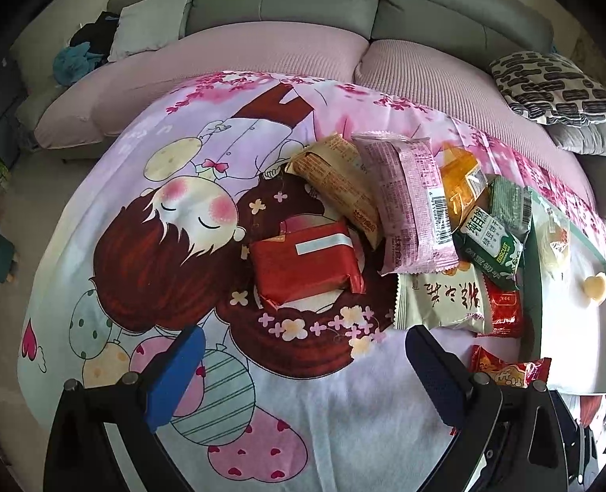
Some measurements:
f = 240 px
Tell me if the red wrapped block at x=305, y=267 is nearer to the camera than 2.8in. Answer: No.
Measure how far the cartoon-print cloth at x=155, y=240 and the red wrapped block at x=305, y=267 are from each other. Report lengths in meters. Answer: About 0.130m.
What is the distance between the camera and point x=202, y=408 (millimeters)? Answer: Roughly 126mm.
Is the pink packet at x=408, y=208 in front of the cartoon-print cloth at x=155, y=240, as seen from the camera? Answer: Yes.
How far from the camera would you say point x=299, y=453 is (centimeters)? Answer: It's about 11.4cm away.
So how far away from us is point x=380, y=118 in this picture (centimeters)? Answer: It's roughly 26.4cm from the lens.
